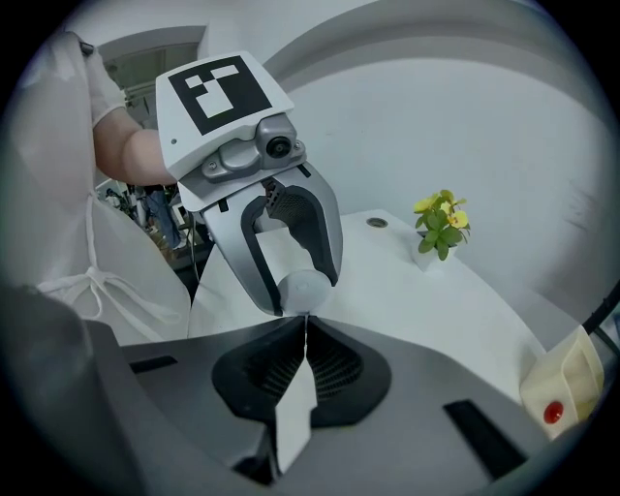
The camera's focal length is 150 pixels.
> Which is the far one, the point at (193, 205) or the point at (348, 229)?
The point at (348, 229), I'd say.
> What's the distance from my viewpoint to the point at (375, 170)? Roughly is fine.
55 cm.
> Let me check the distance from the point at (348, 229) to the point at (292, 151). Roughly is fine.
Estimated: 35 cm.
> Which is closer to the camera if you compare the point at (323, 144) and the point at (222, 127)?
Closer: the point at (222, 127)
